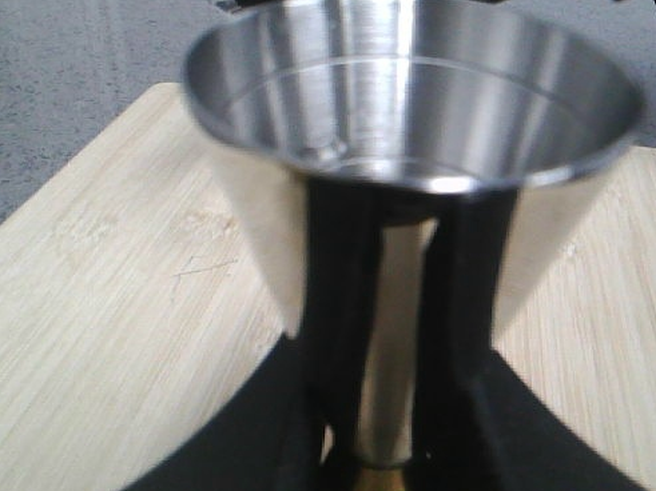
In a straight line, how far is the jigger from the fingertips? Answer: 0.044 metres.
